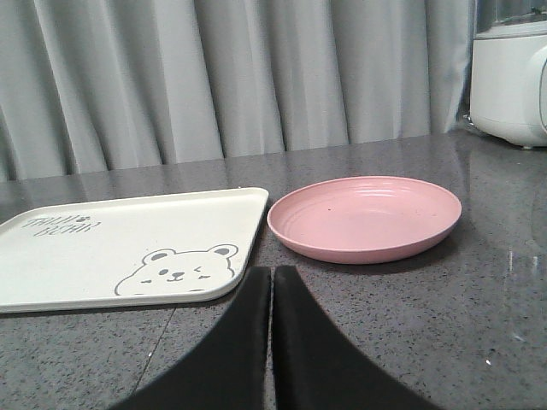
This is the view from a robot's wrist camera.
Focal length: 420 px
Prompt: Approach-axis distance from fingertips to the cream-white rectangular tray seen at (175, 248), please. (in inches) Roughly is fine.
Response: Moving straight along its axis, the tool tip reaches the level of the cream-white rectangular tray seen at (175, 248) after 13 inches.

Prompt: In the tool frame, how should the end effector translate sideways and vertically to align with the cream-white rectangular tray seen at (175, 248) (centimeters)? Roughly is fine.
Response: The alignment correction needed for the cream-white rectangular tray seen at (175, 248) in the gripper frame is 10 centimeters left and 16 centimeters down.

